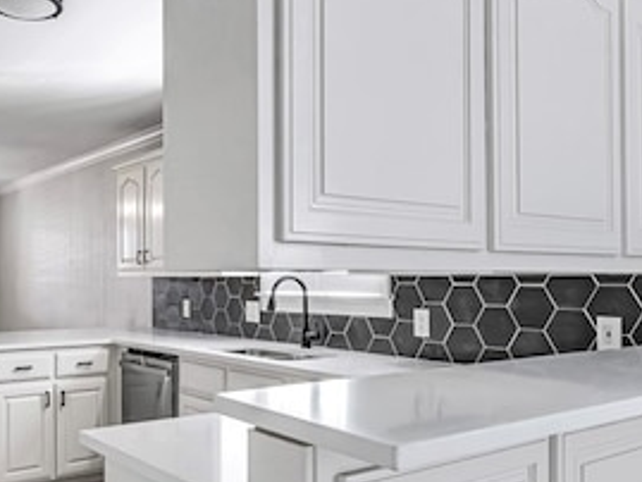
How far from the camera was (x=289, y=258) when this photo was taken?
1.17 m

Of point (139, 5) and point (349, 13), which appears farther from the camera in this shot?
point (139, 5)

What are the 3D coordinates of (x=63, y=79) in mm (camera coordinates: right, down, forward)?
(-1438, -892, 3678)

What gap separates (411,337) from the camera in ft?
10.5

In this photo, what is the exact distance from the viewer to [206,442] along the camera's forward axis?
5.09 feet

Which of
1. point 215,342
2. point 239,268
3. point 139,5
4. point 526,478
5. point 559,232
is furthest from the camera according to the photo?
point 215,342

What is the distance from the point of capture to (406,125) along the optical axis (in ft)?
4.49

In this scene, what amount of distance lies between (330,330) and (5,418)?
1881 mm

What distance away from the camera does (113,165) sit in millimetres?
5271

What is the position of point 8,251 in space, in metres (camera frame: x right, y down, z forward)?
(-3.63, 0.12, 7.52)

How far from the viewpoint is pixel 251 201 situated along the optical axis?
1.14 m

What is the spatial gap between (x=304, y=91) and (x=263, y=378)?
2069 mm

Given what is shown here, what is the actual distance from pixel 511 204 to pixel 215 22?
769 millimetres

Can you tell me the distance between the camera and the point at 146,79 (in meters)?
3.78

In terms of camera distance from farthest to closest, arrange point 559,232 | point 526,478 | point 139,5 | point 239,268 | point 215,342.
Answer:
point 215,342, point 139,5, point 559,232, point 526,478, point 239,268

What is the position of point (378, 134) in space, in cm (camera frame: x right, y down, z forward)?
(10, -19, 131)

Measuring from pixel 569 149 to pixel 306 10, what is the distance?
2.83 ft

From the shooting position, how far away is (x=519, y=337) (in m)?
2.76

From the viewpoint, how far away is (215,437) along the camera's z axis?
1.60 meters

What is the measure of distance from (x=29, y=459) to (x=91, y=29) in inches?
94.9

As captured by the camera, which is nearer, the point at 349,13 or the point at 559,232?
the point at 349,13

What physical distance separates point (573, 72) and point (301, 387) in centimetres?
103

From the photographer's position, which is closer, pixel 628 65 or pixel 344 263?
pixel 344 263
